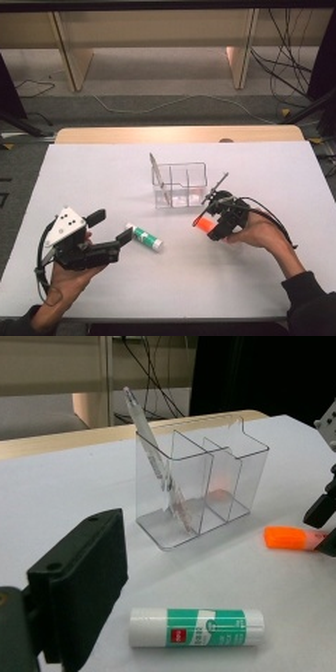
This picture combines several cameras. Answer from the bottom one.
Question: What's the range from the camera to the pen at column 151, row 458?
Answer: 26.2 centimetres

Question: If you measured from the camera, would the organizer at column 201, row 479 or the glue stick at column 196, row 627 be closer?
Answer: the glue stick

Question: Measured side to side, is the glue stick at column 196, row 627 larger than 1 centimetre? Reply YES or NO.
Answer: YES

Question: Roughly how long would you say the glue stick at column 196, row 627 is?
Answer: 9.5 centimetres

